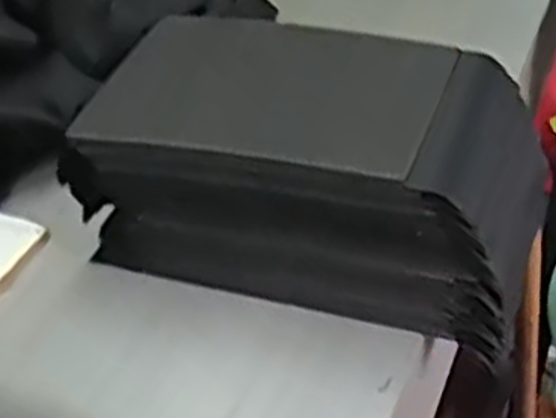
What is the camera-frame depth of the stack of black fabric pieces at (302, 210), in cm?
66.8
